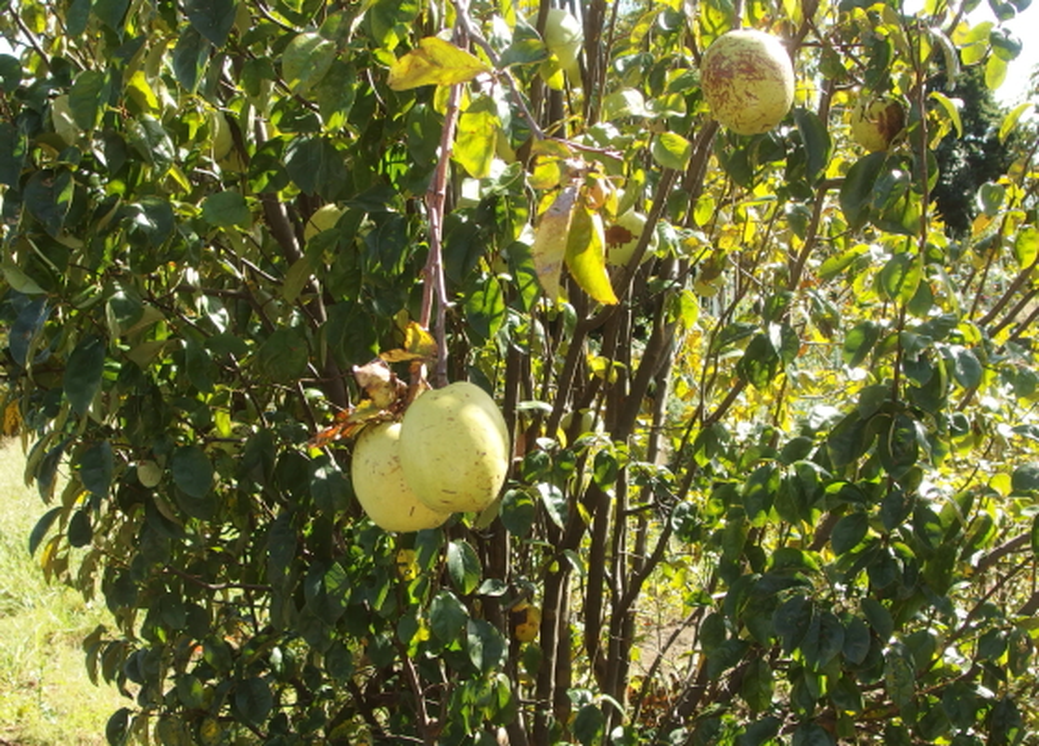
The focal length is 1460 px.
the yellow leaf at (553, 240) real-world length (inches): 3.2
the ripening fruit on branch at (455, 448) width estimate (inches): 3.3
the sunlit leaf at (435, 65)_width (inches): 1.4
